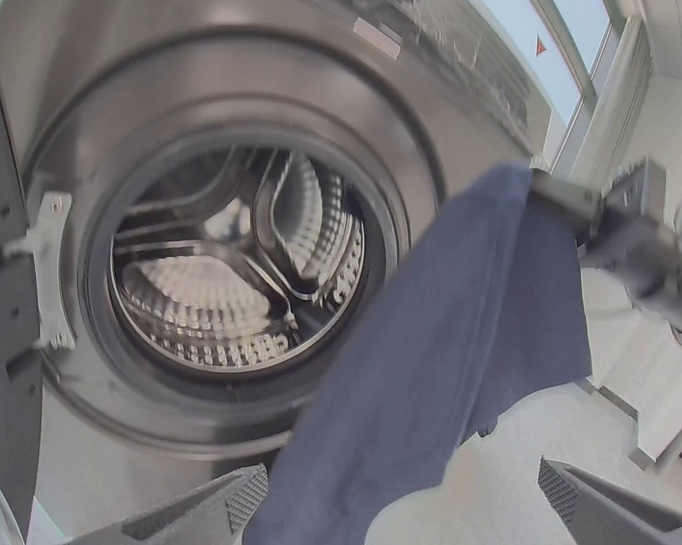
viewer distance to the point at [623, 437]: 111.2 centimeters.
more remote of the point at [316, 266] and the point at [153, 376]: The point at [316, 266].
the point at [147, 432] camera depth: 26.8 centimeters.
